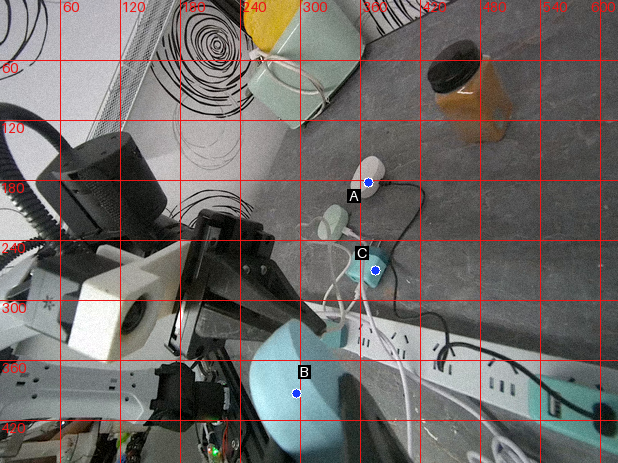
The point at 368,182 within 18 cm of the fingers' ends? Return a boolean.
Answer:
false
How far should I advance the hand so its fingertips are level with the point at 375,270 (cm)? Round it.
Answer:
22 cm
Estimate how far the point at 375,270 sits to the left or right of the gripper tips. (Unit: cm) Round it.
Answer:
right 11 cm
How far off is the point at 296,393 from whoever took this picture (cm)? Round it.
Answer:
7 cm
